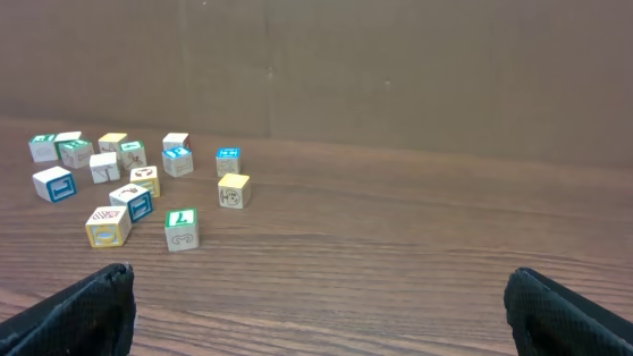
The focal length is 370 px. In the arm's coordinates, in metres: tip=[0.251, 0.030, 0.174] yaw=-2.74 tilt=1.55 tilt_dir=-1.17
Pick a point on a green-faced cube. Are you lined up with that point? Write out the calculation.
Green-faced cube: at (180, 223)
Spot straight below the gripper: below the image
Gap right in the image ≈ -0.144 m
Gap up in the image ≈ 0.229 m
Image right, in the arm's axes = (cos(yaw), sin(yaw)) = (cos(-2.74), sin(-2.74)) = (-0.920, -0.391)
Image up, in the arm's axes = (-sin(yaw), cos(yaw)) = (0.391, -0.920)
Move = gap right × image right + gap up × image up = -0.144 × (-0.920, -0.391) + 0.229 × (0.391, -0.920) = (0.222, -0.154) m
New position = tip + move = (0.251, 0.030) + (0.222, -0.154) = (0.473, -0.124) m
Distance to move = √(0.222² + (-0.154)²) = 0.270 m
Lined up (within 0.02 m)? 0.270 ≥ 0.02, so no
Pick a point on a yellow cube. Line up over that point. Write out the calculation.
Yellow cube: at (143, 175)
Spot straight below the gripper: below the image
Gap right in the image ≈ -0.227 m
Gap up in the image ≈ 0.323 m
Image right, in the arm's axes = (cos(yaw), sin(yaw)) = (cos(-2.74), sin(-2.74)) = (-0.920, -0.391)
Image up, in the arm's axes = (-sin(yaw), cos(yaw)) = (0.391, -0.920)
Move = gap right × image right + gap up × image up = -0.227 × (-0.920, -0.391) + 0.323 × (0.391, -0.920) = (0.335, -0.208) m
New position = tip + move = (0.251, 0.030) + (0.335, -0.208) = (0.586, -0.178) m
Distance to move = √(0.335² + (-0.208)²) = 0.394 m
Lined up already (within 0.02 m)? 0.394 ≥ 0.02, so no
